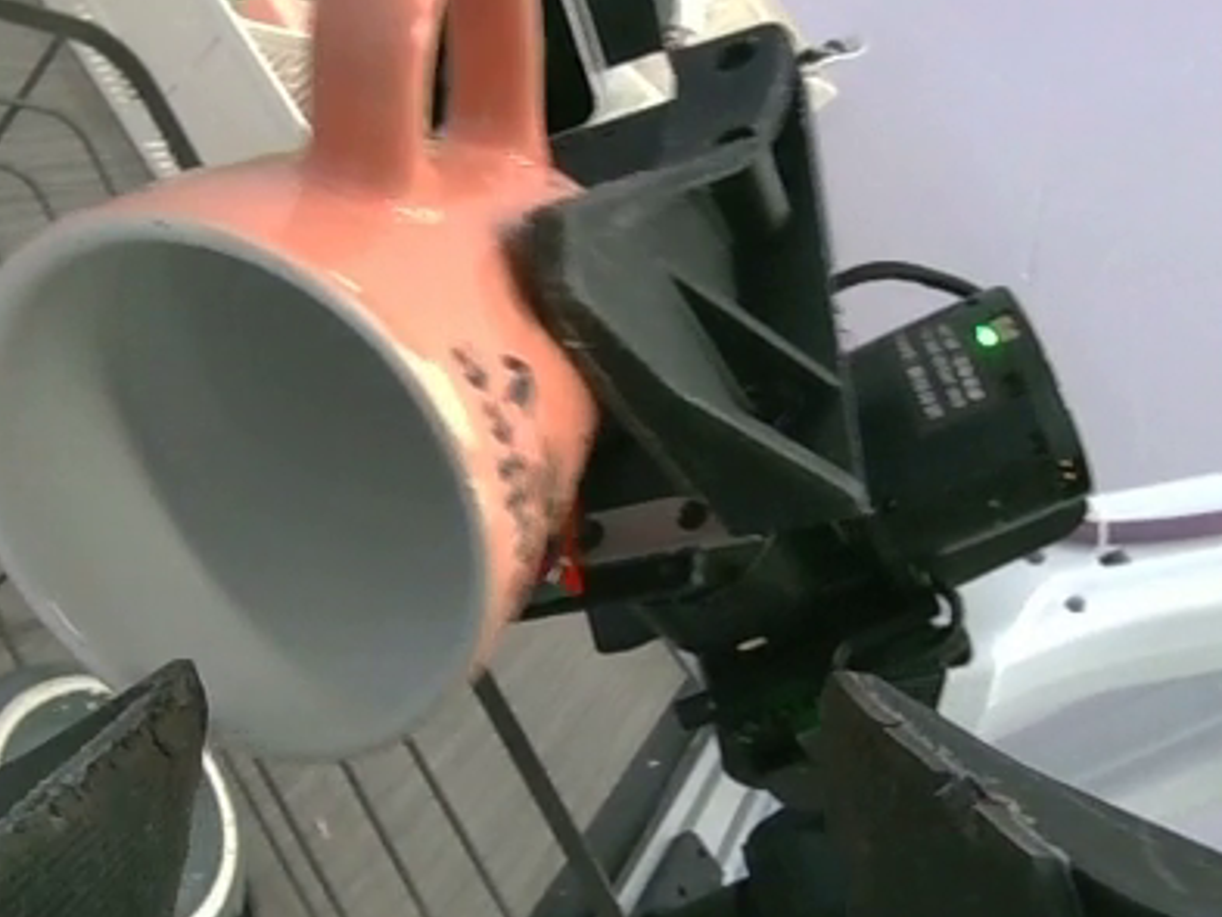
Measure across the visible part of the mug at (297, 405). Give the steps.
Real span ≈ 9.1 cm
Opposite edges: (69, 644), (545, 148)
Span in the image = √((545 − 69)² + (644 − 148)²) = 687 px
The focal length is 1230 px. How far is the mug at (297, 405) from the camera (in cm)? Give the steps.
Distance from the camera = focal length × real span / span in the image = 1230 × 9.1 / 687 = 16.3 cm
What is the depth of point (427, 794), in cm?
54.2
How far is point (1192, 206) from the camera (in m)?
0.685
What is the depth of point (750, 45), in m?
0.225
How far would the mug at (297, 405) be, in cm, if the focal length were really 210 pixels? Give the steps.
Distance from the camera = focal length × real span / span in the image = 210 × 9.1 / 687 = 2.8 cm
